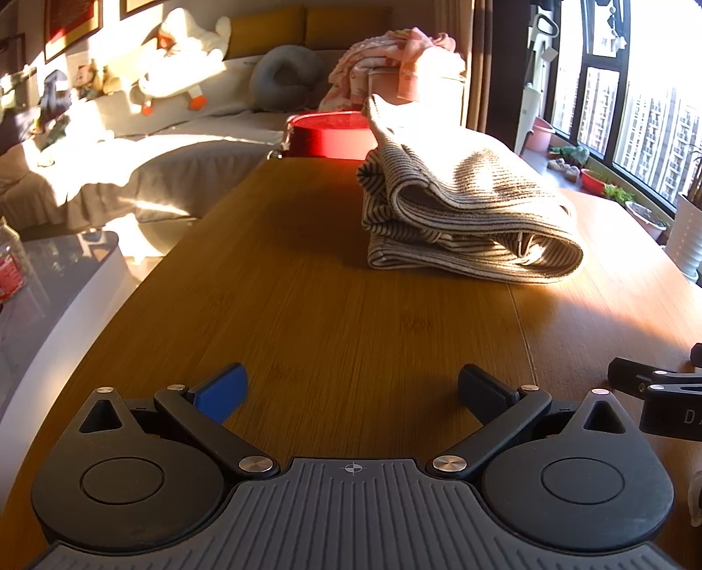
**Question:** What's the depth to the striped beige garment near (465,211)? I need it in cm. A rough figure will do.
**Answer:** 20 centimetres from the camera.

**Question:** Give a pixel on a wooden table, and its distance along the optical axis in cm.
**Answer:** (307,307), 20 centimetres

